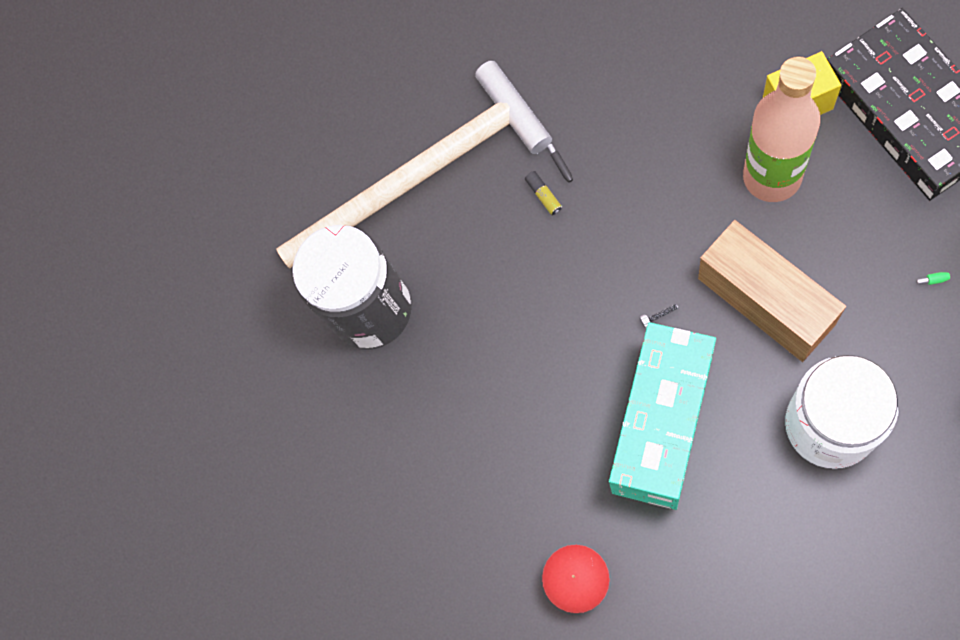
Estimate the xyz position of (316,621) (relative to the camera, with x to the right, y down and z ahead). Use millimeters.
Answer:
(-162, 298, 1198)

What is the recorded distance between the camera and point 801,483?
1.168 m

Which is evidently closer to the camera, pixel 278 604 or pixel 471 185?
pixel 278 604

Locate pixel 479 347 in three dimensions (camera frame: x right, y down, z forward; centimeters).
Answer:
(-0.1, 2.8, 124.8)

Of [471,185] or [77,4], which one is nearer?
[471,185]

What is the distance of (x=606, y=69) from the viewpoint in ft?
4.298

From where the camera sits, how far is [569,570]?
3.677ft

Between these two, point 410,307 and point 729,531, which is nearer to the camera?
point 729,531

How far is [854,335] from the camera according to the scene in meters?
1.199

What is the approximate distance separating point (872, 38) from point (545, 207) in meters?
0.373

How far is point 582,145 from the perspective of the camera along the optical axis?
129.1 centimetres

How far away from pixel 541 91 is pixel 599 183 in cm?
12.5

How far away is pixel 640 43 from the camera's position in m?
1.313

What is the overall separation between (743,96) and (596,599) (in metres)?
0.546

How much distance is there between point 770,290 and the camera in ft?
3.776

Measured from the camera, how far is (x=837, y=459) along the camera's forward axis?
3.645 feet

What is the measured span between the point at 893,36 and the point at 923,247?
0.715 ft

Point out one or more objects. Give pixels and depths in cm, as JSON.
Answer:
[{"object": "bottle", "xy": [783, 134], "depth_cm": 110.0}, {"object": "plug", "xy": [934, 278], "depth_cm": 119.2}]
